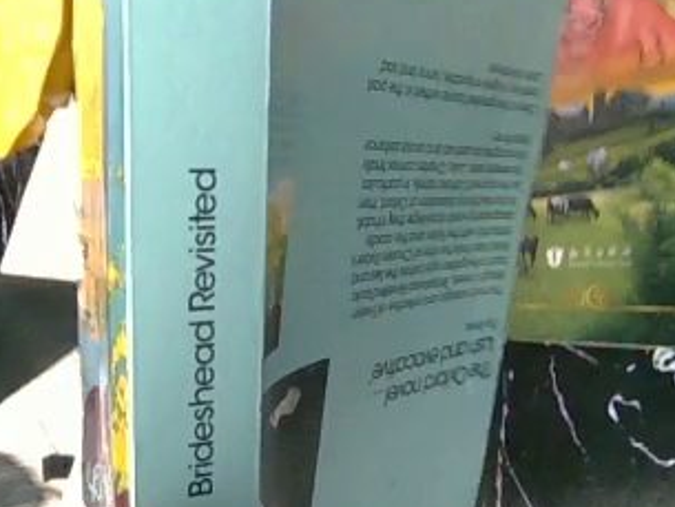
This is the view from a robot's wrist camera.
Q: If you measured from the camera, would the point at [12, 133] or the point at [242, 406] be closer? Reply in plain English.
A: The point at [242, 406] is closer to the camera.
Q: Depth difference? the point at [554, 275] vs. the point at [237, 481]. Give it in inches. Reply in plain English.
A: 5.3 inches more distance.
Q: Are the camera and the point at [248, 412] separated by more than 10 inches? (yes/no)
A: no
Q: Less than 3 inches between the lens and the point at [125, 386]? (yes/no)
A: no
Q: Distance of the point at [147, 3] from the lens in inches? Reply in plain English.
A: 3.8 inches.
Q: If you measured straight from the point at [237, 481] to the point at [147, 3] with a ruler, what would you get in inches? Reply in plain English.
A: About 2.4 inches, straight-line.
